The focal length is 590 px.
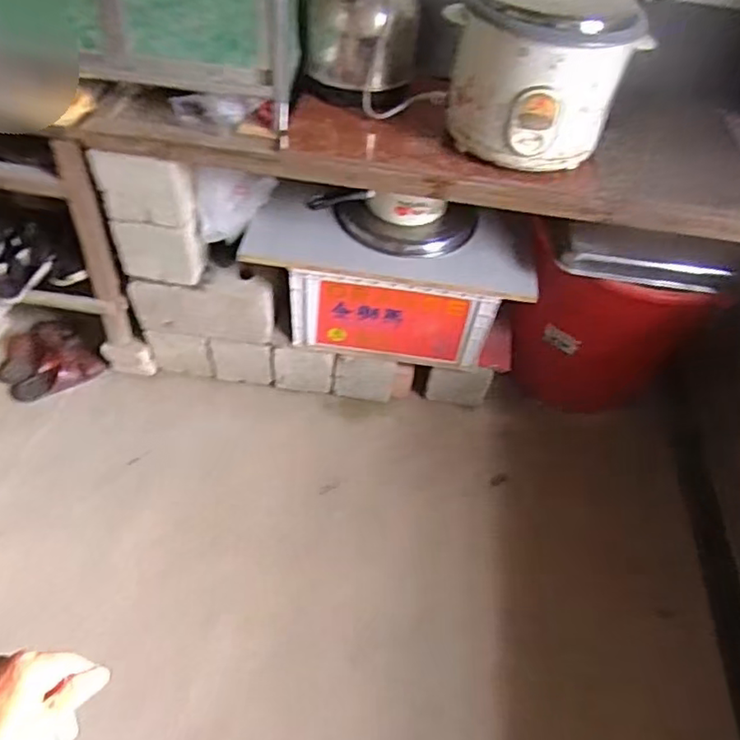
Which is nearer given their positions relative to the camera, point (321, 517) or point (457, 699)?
point (457, 699)

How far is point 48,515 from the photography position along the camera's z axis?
1327 millimetres

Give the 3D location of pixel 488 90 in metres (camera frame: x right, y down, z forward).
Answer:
(0.201, -0.473, 1.039)

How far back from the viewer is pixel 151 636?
3.909ft

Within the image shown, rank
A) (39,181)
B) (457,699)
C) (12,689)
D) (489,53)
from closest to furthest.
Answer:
(12,689)
(489,53)
(457,699)
(39,181)

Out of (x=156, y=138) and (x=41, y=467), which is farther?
(x=41, y=467)

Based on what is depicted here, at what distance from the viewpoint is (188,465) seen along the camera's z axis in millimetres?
1444

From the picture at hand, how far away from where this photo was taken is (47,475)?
139.5 centimetres

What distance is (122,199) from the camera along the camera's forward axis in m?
1.245

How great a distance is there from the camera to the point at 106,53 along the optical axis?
3.697ft

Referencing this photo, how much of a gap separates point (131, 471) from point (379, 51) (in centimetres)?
106.6

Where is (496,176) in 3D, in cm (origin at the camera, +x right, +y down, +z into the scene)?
(23.3, -35.5, 111.7)

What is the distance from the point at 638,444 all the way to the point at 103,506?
132.6 cm

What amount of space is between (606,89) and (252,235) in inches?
29.65

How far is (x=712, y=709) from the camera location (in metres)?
1.265

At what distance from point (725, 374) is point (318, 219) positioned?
3.306ft

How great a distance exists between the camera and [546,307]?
1562 mm

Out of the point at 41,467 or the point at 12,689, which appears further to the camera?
the point at 41,467

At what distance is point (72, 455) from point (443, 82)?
3.886ft

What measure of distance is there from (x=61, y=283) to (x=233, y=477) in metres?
0.620

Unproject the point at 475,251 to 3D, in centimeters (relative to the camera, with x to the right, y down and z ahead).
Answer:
(24.6, -27.6, 140.8)

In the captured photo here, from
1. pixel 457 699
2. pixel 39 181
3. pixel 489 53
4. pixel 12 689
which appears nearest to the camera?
pixel 12 689

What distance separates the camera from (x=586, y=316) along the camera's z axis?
60.42 inches
